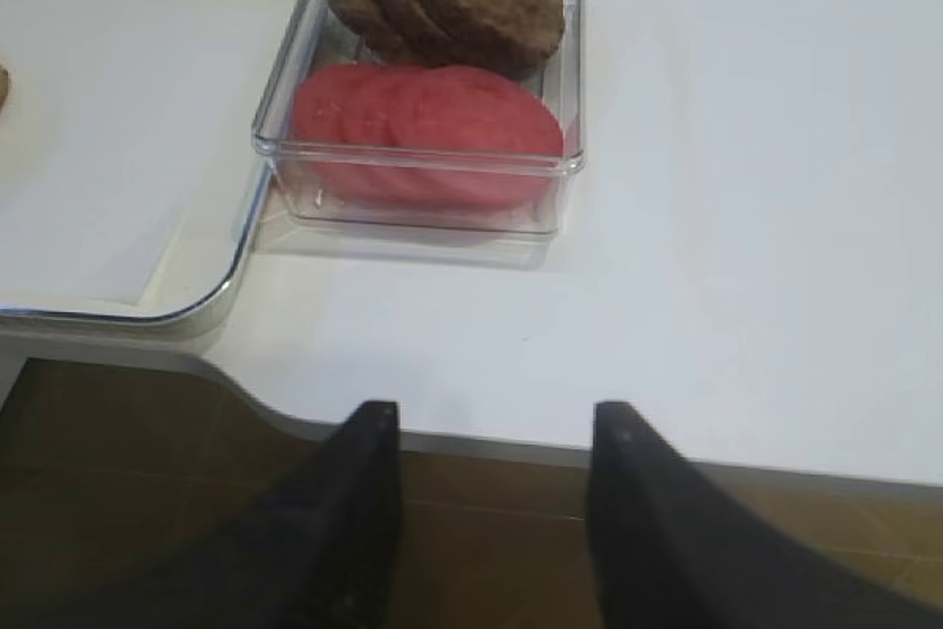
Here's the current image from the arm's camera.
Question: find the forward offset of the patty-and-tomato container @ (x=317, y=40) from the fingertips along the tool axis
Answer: 28.4 cm along the approach axis.

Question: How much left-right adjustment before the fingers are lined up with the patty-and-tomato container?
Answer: It's 8.3 cm to the left.

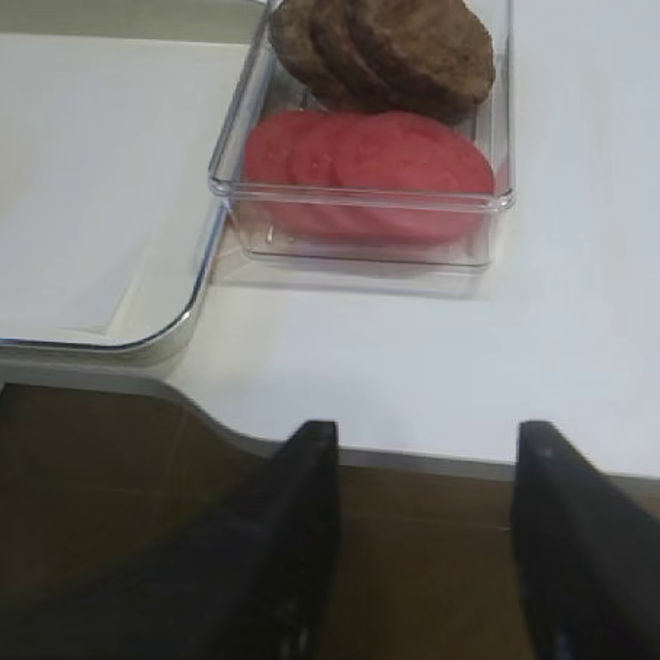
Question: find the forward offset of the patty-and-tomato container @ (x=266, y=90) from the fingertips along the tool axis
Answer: 28.3 cm along the approach axis.

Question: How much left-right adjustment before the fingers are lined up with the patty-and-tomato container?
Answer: It's 8.1 cm to the left.

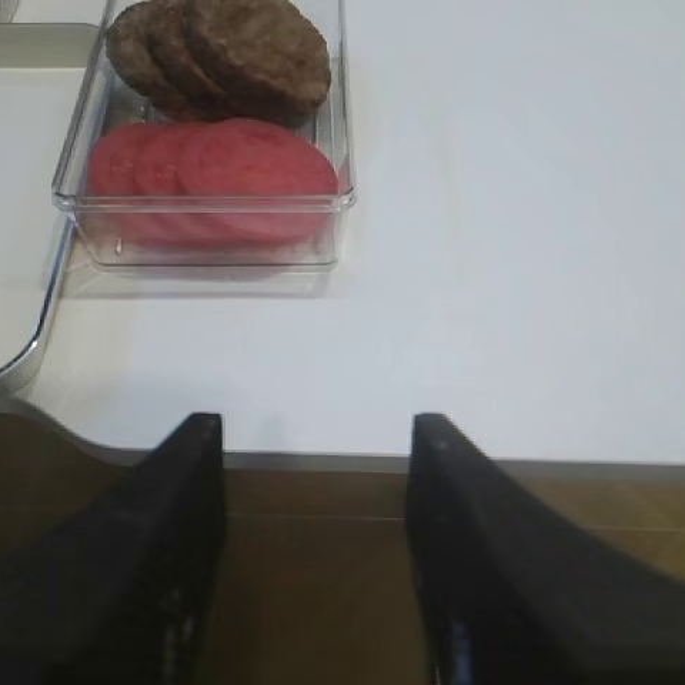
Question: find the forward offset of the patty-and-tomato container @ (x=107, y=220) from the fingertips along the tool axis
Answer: 21.0 cm along the approach axis.

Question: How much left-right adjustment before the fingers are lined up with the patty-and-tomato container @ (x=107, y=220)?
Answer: It's 9.3 cm to the left.

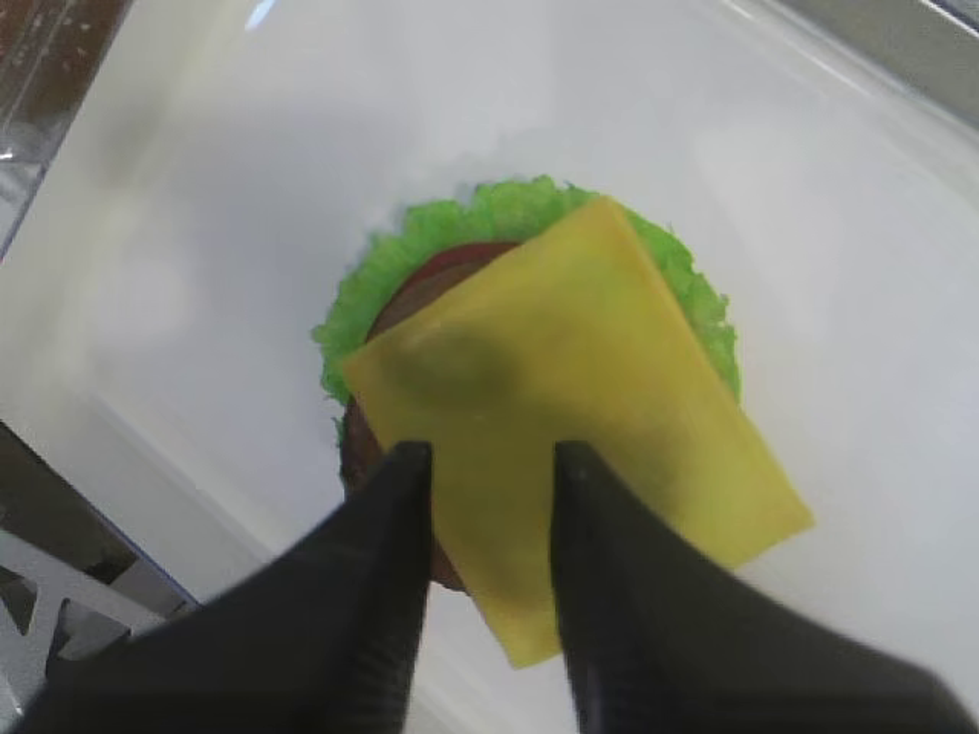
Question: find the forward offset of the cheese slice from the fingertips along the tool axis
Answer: 6.1 cm along the approach axis.

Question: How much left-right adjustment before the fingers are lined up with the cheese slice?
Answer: It's 1.8 cm to the right.

